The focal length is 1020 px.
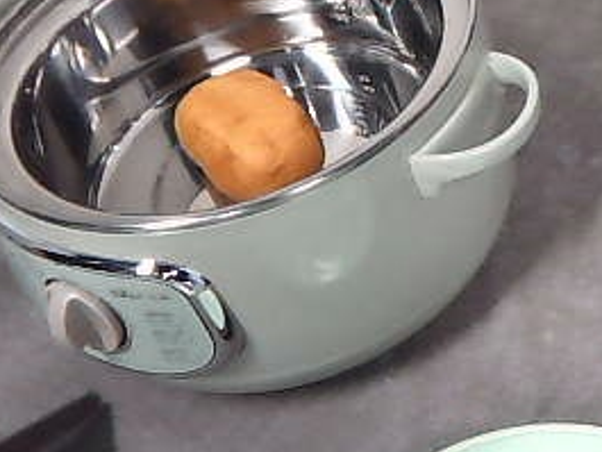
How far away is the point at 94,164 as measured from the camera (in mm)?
549

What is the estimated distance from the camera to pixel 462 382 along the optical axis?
1.575 feet

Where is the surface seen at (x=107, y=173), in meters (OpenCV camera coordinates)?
(-0.099, -0.028, 0.557)

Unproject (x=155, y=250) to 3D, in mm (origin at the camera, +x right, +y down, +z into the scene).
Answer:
(-56, 9, 417)

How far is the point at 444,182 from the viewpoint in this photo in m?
0.423

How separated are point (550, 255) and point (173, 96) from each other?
0.733 ft

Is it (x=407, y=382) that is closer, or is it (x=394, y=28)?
(x=407, y=382)

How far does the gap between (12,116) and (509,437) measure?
268 millimetres

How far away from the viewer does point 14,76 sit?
1.697 ft

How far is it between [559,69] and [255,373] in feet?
0.903

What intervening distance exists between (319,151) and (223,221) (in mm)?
113

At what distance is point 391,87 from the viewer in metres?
0.556

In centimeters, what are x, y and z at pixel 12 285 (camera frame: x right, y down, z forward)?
(-15.7, 3.2, 60.7)

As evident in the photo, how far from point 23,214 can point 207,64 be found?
17.2 cm

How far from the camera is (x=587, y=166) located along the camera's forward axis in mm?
546

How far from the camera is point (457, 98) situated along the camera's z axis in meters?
0.430

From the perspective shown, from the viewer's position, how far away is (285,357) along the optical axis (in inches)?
17.96

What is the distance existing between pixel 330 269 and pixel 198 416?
126 millimetres

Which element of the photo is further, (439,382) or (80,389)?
(80,389)

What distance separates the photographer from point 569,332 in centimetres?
48.0
